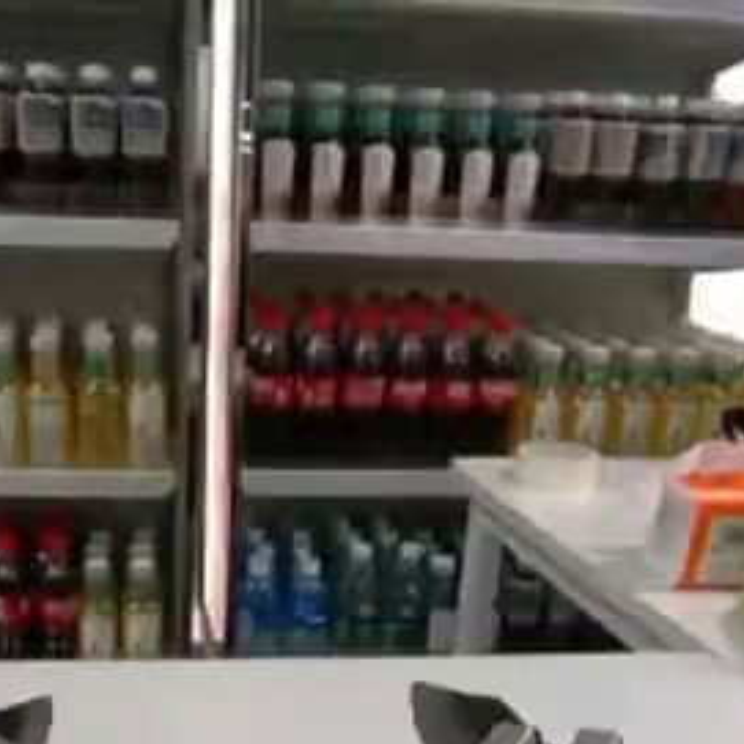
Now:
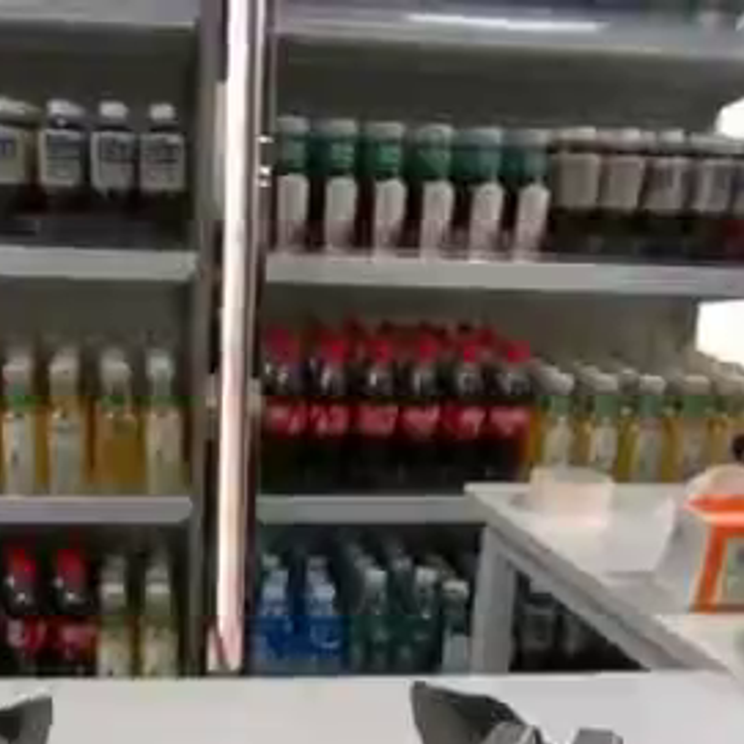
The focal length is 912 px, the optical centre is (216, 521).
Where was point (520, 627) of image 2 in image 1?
[505, 601]
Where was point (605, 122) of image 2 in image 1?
[598, 86]
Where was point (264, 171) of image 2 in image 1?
[247, 137]
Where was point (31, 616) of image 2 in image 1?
[14, 591]
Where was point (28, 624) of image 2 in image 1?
[11, 599]
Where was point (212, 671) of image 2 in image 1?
[197, 645]
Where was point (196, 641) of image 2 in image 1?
[181, 615]
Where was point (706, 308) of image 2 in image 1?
[699, 279]
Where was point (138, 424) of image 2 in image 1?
[121, 396]
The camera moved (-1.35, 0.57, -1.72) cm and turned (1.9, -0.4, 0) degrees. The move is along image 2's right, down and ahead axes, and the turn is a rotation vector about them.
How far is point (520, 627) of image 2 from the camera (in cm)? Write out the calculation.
Match in image 1: (505, 601)
Lens distortion: small
Corrected for the turn = (505, 601) rotated by (-1.9, 0.4, 0) degrees = (513, 632)
Parallax in x = 513 - 520 = -7 px, too small to triangulate
Estimated depth ≈ 148.6 cm
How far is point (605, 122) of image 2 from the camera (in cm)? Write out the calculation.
Match in image 1: (598, 86)
Lens distortion: small
Corrected for the turn = (598, 86) rotated by (-1.9, 0.4, 0) degrees = (600, 121)
Parallax in x = 600 - 605 = -5 px, too small to triangulate
Estimated depth ≈ 162.3 cm
